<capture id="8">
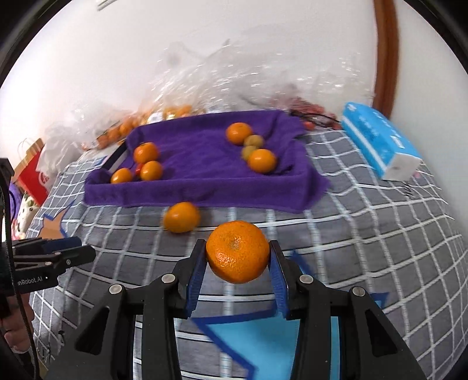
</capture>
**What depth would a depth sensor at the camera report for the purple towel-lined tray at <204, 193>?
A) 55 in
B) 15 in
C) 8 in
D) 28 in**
C

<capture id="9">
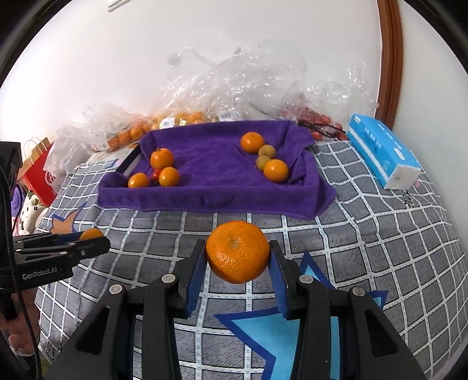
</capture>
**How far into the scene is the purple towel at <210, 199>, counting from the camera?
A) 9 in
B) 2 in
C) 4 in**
A

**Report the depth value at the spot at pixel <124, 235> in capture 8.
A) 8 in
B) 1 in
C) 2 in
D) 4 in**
A

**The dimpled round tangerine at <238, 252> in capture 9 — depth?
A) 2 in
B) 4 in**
B

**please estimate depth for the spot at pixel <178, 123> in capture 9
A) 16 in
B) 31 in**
A

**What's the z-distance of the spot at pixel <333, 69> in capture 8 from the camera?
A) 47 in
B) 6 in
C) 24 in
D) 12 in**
D

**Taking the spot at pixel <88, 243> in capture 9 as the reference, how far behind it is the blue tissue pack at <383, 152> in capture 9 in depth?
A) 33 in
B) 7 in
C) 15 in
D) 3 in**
D

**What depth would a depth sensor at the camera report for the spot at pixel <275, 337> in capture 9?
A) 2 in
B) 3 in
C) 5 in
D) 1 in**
C

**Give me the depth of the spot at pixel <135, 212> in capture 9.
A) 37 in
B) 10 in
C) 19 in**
B

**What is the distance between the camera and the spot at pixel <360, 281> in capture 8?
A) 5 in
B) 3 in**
A

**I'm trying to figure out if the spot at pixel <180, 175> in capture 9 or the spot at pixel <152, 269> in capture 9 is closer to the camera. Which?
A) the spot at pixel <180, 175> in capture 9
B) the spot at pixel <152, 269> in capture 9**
B

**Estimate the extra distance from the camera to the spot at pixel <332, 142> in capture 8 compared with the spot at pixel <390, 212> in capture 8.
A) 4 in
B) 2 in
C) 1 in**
A

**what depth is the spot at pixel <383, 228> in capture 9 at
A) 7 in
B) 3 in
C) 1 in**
A

